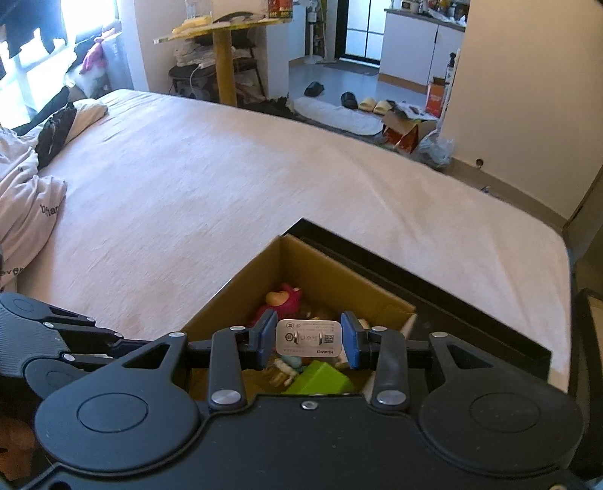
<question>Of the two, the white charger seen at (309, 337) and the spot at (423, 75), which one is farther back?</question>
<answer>The spot at (423, 75).</answer>
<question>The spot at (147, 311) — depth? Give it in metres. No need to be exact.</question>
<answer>0.31 m.</answer>
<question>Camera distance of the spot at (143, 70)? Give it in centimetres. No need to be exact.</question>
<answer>121 cm.</answer>
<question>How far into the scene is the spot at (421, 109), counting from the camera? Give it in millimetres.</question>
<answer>1377 mm.</answer>
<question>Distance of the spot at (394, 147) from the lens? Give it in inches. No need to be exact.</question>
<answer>56 in.</answer>
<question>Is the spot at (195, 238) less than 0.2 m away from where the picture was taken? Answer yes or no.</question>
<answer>No.</answer>
